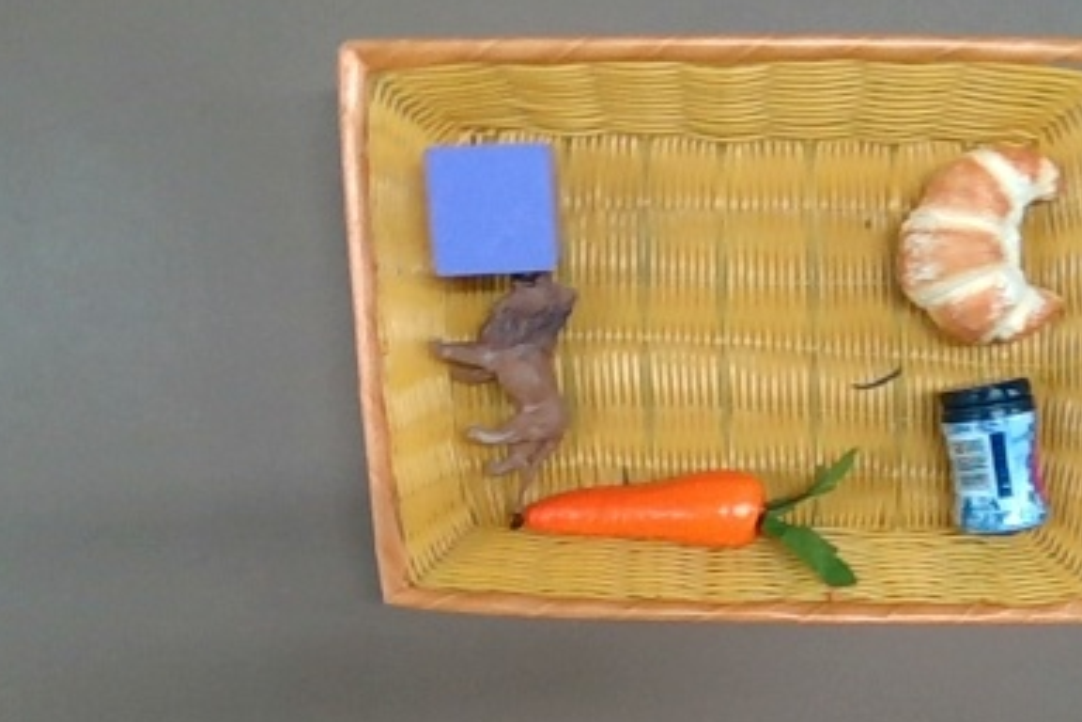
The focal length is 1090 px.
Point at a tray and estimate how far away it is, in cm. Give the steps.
Pixel: (748, 57)
Edges: (748, 40), (748, 621)
Apparent span = 621 - 40 = 581 px
True span ~ 28.1 cm
Distance from the camera = focal length * true span / apparent span = 1090 * 28.1 / 581 = 52.7 cm
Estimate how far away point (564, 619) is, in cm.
62.4
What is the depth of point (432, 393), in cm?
58.4
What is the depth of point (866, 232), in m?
0.580
